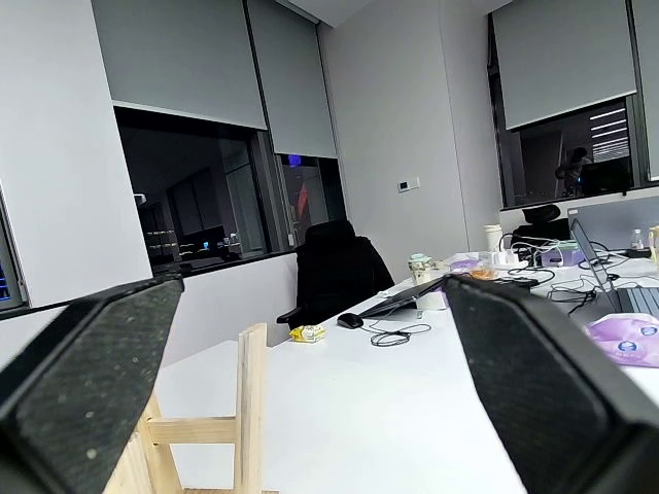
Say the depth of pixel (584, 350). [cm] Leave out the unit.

5.6

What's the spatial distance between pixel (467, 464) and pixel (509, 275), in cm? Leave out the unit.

97.0

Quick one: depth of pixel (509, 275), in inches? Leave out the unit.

46.1

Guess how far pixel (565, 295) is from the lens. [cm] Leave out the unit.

88.9

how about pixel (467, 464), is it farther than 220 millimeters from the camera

yep

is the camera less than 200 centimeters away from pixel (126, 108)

yep

